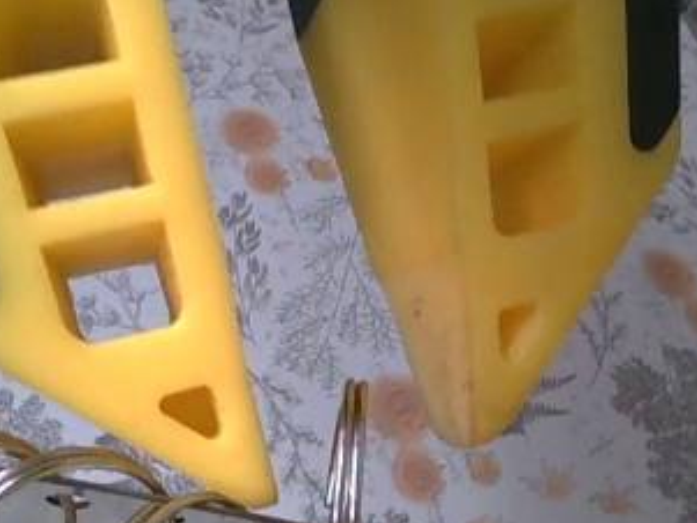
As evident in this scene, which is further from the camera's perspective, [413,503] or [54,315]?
[413,503]

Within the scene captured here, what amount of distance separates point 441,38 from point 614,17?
1.8 centimetres

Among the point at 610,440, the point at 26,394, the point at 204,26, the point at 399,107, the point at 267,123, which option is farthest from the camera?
the point at 204,26

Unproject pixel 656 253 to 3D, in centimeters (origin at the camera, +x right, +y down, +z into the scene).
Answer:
(21.7, -0.6, 64.3)

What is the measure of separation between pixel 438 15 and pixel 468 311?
2.9 cm

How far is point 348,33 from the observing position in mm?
110

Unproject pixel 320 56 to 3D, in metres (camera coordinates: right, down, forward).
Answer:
(-0.004, -0.028, 0.125)

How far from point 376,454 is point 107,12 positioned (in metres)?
0.437

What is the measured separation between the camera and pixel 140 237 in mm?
82

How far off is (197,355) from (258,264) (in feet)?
1.523

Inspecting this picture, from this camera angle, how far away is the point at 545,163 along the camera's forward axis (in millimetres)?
97

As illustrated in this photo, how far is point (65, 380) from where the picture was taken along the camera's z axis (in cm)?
8.0

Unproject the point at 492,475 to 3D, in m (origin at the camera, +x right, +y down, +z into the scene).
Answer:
(0.079, 0.119, 0.505)

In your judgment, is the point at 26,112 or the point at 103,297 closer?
the point at 26,112

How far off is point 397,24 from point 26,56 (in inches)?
1.46

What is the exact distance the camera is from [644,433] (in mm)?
549

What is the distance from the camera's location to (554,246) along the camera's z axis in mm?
93

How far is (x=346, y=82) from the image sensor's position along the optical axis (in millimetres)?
115

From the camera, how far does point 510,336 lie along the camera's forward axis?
0.096 m

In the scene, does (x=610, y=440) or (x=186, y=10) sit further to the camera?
(x=186, y=10)

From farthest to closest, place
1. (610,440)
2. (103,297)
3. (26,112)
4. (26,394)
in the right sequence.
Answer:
(610,440) > (103,297) > (26,394) > (26,112)

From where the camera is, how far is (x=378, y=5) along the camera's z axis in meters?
0.098

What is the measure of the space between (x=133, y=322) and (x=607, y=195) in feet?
1.428
